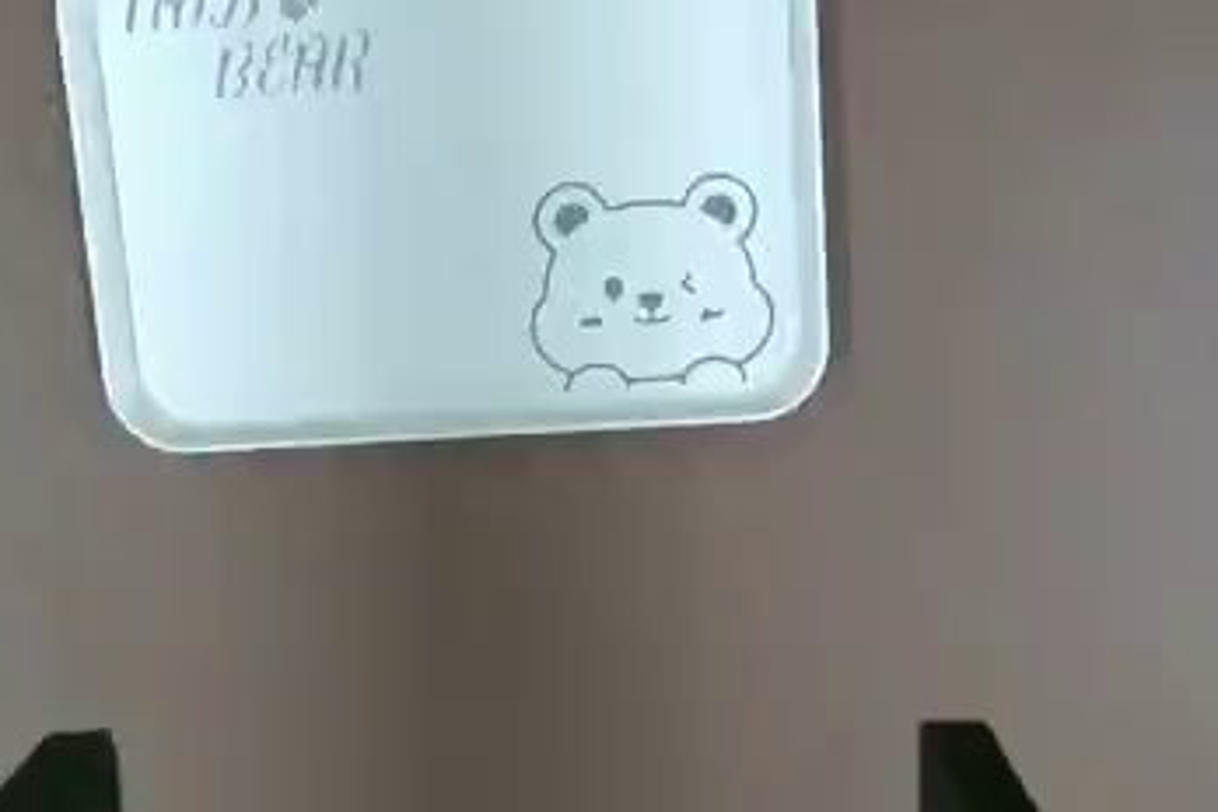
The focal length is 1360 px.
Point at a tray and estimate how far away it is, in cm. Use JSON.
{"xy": [439, 166], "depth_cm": 56.4}
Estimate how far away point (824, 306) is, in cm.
57.0
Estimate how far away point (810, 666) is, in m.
0.600
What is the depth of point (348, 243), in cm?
57.0
